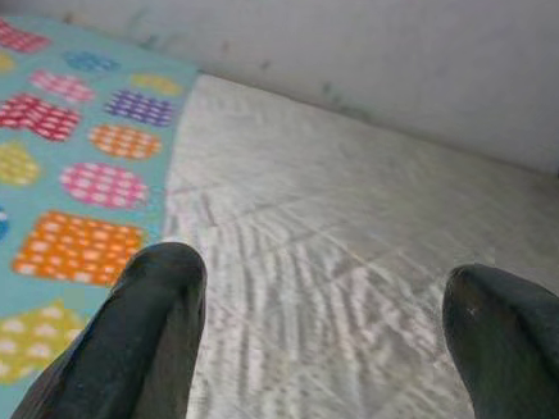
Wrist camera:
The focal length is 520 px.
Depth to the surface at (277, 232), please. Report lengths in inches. approx. 33 inches
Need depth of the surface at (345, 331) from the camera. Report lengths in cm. approx. 68 centimeters
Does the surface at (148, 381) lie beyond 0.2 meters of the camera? no
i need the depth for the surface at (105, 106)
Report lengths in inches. approx. 41 inches
